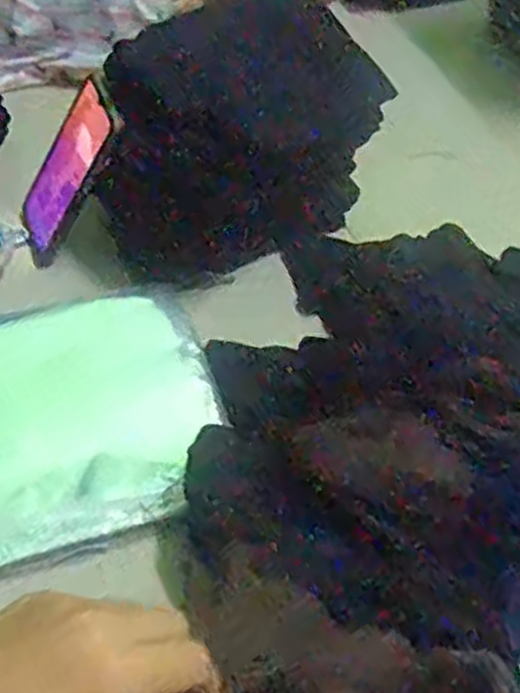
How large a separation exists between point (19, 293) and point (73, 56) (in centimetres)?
33.6

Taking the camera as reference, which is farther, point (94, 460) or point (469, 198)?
point (469, 198)

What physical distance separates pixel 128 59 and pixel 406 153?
54.2 centimetres

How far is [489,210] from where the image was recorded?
3.463 feet

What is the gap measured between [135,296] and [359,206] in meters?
0.510

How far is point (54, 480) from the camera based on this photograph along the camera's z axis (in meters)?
0.562

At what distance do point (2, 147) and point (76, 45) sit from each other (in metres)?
0.168

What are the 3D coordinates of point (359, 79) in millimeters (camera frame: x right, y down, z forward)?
(86, -230, 659)

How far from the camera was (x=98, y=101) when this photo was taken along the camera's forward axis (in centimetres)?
62.3

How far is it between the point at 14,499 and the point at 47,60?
1.713 feet

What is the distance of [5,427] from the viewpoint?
581 millimetres

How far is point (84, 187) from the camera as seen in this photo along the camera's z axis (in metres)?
0.663

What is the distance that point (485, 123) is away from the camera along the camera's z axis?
3.316ft

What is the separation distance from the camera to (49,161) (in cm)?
67.1

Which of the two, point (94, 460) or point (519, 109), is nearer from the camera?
point (94, 460)

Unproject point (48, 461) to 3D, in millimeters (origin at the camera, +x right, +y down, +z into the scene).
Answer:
(-151, 80, 567)

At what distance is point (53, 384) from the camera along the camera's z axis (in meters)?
0.605

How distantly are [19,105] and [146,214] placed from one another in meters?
0.283

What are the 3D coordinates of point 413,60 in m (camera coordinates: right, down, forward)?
(0.198, -0.371, 0.992)

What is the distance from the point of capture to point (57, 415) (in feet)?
1.930
